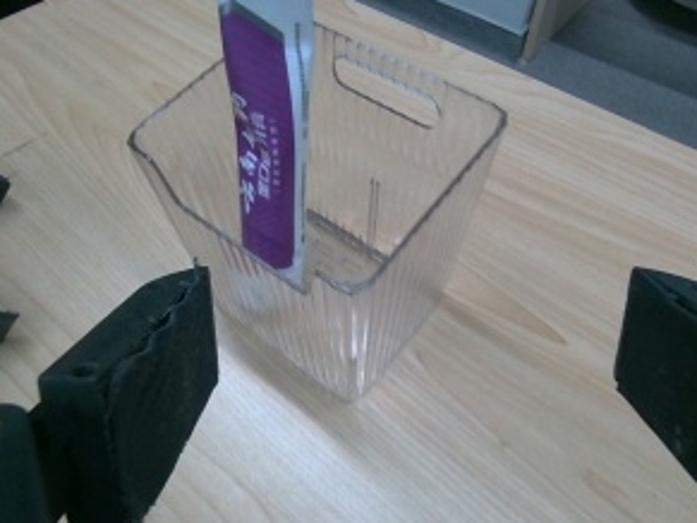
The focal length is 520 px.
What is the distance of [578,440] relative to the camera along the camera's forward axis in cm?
23.0

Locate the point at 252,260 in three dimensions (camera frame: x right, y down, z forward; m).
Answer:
(-0.034, 0.000, 0.186)

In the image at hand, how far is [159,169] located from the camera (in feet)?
0.63

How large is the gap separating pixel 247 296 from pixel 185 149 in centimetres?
6.5

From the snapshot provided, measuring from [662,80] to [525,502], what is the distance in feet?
4.74

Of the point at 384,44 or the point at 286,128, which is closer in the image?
the point at 286,128

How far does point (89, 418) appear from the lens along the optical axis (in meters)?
0.06

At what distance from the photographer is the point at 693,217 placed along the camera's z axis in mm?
303

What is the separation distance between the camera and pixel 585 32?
1.45m

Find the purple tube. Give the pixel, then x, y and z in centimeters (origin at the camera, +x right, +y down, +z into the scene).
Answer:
[267, 142], at (-3.3, -4.9, 21.6)

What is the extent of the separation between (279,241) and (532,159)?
186mm

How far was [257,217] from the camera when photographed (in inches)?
9.27

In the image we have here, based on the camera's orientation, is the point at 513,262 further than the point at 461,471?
Yes

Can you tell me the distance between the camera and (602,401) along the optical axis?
0.24 m

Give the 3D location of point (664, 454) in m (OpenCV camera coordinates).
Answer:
(0.142, 0.086, 0.225)

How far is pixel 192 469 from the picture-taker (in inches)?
8.91

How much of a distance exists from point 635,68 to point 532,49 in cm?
28.0

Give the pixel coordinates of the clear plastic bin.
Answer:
(410, 231)

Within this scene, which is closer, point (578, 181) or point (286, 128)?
point (286, 128)
